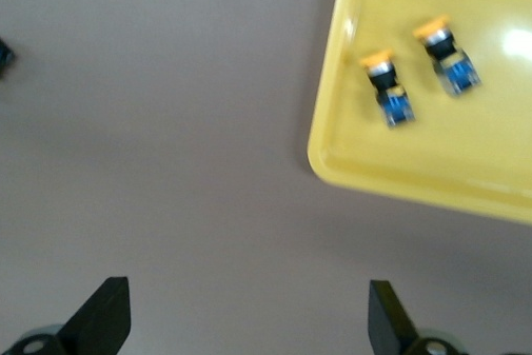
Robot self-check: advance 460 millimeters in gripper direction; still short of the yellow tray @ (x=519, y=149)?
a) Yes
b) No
b) No
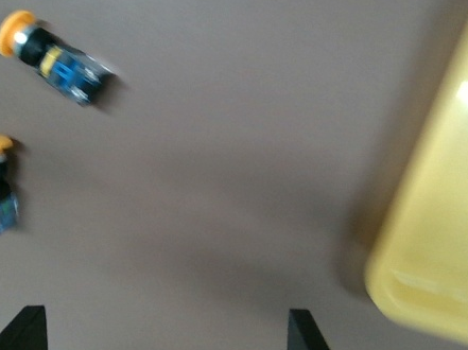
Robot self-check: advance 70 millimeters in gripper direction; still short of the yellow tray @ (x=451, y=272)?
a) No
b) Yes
b) Yes
